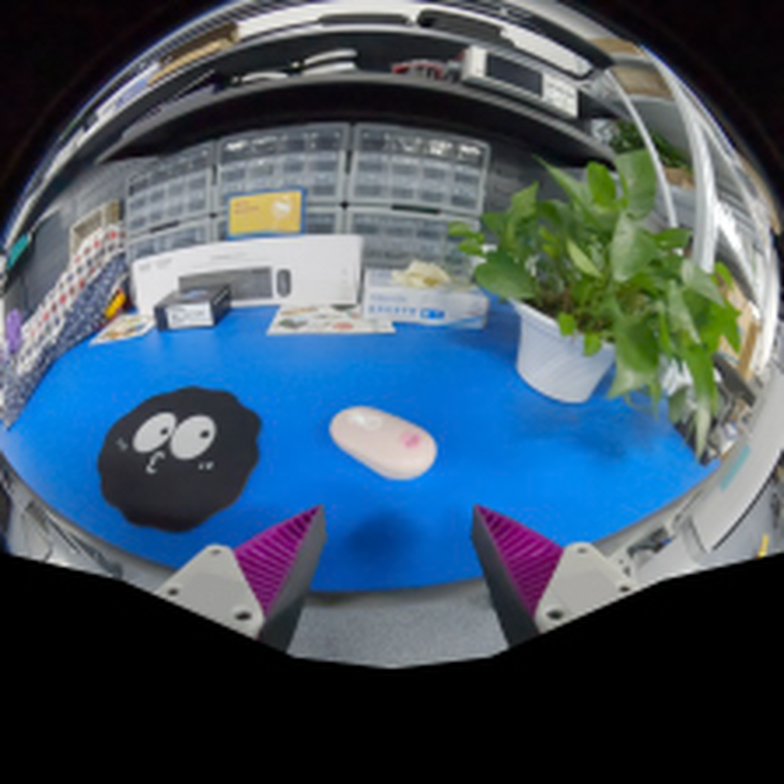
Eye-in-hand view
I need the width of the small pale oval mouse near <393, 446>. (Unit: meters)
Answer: 0.047 m
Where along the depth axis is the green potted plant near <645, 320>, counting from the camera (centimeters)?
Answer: 19.1 cm
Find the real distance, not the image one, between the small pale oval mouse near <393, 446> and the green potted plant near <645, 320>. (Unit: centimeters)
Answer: 25.3 cm
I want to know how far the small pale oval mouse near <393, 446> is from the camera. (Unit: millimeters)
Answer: 252 mm
